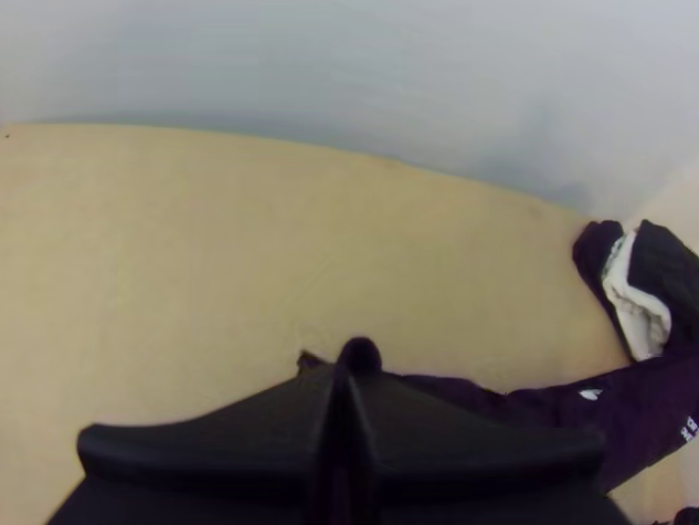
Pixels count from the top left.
**Question:** 8 inches: is point x=432, y=42 farther than that from the camera?
**Answer:** yes

**Question:** What distance is point x=264, y=403 from the camera at, in inches? Reply in plain English.
**Answer:** The camera is separated from point x=264, y=403 by 3 inches.

**Question:** Give the depth of point x=559, y=192 relative to the camera. I need it in inches. Reply in plain English.
**Answer:** From the viewpoint of this photo, point x=559, y=192 is 31 inches away.

**Question:** Range to point x=514, y=184, in inches? Reply in plain English.
**Answer:** Along the camera's viewing axis, point x=514, y=184 is 29 inches out.

**Question:** I'm wondering how far point x=28, y=157 is from point x=514, y=184. I need it in inches. Reply in plain English.
**Answer:** The direct distance between point x=514, y=184 and point x=28, y=157 works out to 33 inches.

**Question:** What is the direct line distance between point x=264, y=403 and point x=458, y=359, in inches? Reply in plain English.
**Answer:** Between point x=264, y=403 and point x=458, y=359, the distance is 15 inches.

**Question:** How far does point x=223, y=76 lie from the point of view of this shot, in inches? Reply in plain English.
**Answer:** In camera coordinates, point x=223, y=76 has a depth of 17 inches.

**Question:** If I'm looking through this camera, how far away is point x=28, y=157, in inches? Reply in plain English.
**Answer:** The camera is separated from point x=28, y=157 by 14 inches.

